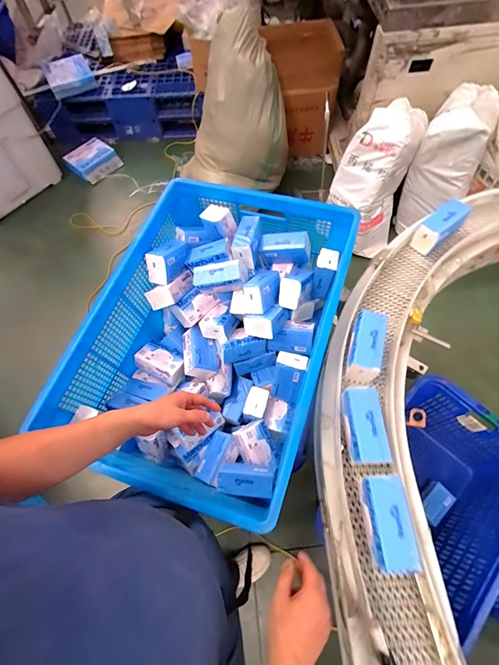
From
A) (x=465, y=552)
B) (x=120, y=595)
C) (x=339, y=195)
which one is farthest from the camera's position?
(x=339, y=195)

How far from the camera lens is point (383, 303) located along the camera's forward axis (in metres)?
0.821

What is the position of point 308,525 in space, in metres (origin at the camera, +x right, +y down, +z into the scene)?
(0.219, 0.721, 1.184)

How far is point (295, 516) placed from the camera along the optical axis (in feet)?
4.037

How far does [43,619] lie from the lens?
22.0cm

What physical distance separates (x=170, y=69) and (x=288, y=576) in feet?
9.286

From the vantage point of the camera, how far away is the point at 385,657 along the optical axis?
45.3cm

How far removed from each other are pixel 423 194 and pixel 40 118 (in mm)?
2507

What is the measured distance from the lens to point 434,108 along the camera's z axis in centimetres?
156.3

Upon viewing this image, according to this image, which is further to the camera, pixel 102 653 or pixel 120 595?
pixel 120 595

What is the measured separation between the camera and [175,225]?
967mm

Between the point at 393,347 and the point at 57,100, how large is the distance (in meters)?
2.617

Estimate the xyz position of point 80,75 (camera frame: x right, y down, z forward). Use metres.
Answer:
(-1.128, -1.720, 2.118)

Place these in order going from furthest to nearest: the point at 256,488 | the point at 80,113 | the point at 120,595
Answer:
1. the point at 80,113
2. the point at 256,488
3. the point at 120,595

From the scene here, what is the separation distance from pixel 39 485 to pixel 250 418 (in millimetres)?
565

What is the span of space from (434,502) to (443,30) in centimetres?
187.4

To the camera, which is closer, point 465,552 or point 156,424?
point 156,424

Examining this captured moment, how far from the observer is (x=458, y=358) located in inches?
53.90

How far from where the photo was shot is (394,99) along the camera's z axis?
58.76 inches

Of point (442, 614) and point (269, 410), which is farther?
point (269, 410)

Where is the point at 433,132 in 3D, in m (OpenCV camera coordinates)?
(0.802, -0.872, 1.381)

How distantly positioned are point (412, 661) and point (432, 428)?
3.094 ft

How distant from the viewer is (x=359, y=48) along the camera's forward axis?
183.5 cm
